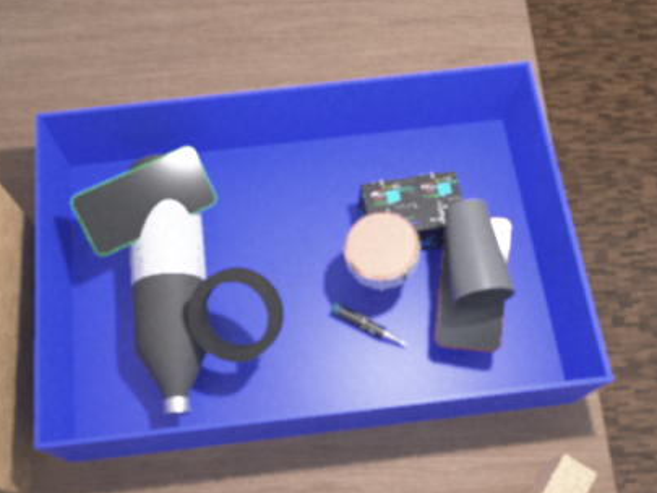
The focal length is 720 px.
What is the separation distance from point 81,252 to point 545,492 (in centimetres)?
62.8

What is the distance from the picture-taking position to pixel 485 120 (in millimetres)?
1016

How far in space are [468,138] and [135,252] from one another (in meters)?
0.470

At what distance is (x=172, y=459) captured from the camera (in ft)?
2.711

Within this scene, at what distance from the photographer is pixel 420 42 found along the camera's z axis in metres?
1.071

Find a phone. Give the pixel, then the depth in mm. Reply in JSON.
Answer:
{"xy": [137, 198], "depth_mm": 849}

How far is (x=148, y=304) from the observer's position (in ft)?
2.664

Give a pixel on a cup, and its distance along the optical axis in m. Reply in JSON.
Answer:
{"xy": [476, 257], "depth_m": 0.790}

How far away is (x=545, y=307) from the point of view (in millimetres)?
911

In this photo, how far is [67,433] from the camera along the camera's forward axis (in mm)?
806

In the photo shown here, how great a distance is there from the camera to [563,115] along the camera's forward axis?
6.846 feet

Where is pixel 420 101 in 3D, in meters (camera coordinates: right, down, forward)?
(0.117, -0.184, 0.951)

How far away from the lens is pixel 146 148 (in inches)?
37.85

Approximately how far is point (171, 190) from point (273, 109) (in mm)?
168

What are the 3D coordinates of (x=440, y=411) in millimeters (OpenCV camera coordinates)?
(125, 185, 801)
